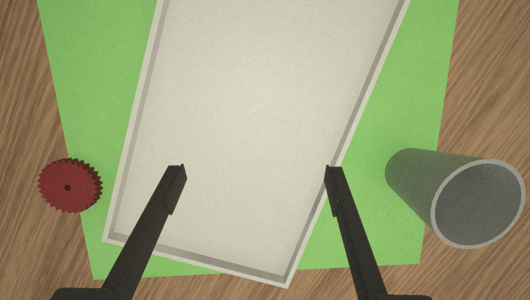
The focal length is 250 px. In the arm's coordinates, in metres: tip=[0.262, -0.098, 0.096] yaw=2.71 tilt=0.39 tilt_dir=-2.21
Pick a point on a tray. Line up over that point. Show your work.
Tray: pixel (247, 124)
Spot straight below the gripper: (253, 144)
Offset right in the picture ≈ -0.004 m
Offset up in the picture ≈ 0.018 m
Picture right, in the arm's axes = (cos(yaw), sin(yaw)) = (cos(2.71), sin(2.71)) = (-0.908, 0.418)
Picture up, in the arm's axes = (-sin(yaw), cos(yaw)) = (-0.418, -0.908)
Move = offset right × picture right + offset up × picture up = -0.004 × (-0.908, 0.418) + 0.018 × (-0.418, -0.908) = (-0.004, -0.018) m
New position = tip + move = (0.262, -0.098) + (-0.004, -0.018) = (0.258, -0.116) m
Distance to move = √((-0.004)² + (-0.018)²) = 0.018 m
Lined up before the move (within 0.02 m)? 0.018 < 0.02, so yes
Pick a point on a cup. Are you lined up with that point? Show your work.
Cup: pixel (464, 199)
Spot straight below the gripper: (253, 144)
Offset right in the picture ≈ 0.172 m
Offset up in the picture ≈ -0.041 m
Picture right, in the arm's axes = (cos(yaw), sin(yaw)) = (cos(2.71), sin(2.71)) = (-0.908, 0.418)
Picture up, in the arm's axes = (-sin(yaw), cos(yaw)) = (-0.418, -0.908)
Move = offset right × picture right + offset up × picture up = 0.172 × (-0.908, 0.418) + (-0.041) × (-0.418, -0.908) = (-0.139, 0.109) m
New position = tip + move = (0.262, -0.098) + (-0.139, 0.109) = (0.123, 0.011) m
Distance to move = √((-0.139)² + 0.109²) = 0.177 m
Lined up (within 0.02 m)? 0.177 ≥ 0.02, so no
